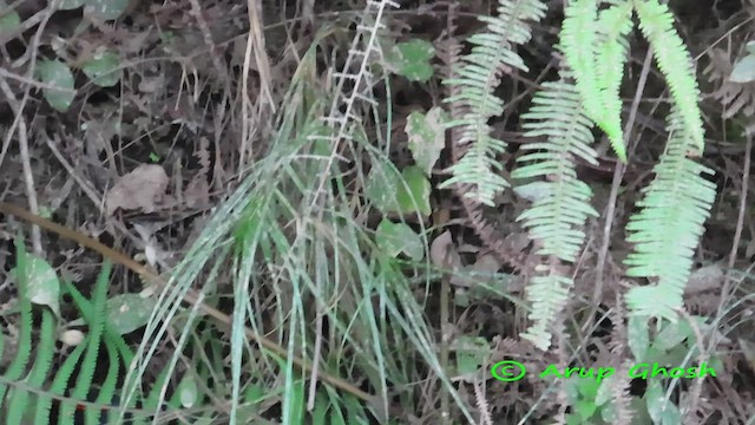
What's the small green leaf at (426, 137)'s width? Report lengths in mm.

approximately 32 millimetres

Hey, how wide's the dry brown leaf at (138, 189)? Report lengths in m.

approximately 0.040 metres

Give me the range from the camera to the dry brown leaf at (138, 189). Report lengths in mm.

approximately 1038 millimetres

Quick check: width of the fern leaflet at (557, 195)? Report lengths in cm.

approximately 6.3 centimetres

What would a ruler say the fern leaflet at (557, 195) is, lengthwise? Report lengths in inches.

approximately 8.3 inches

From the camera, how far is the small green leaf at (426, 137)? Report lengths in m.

approximately 0.986 metres

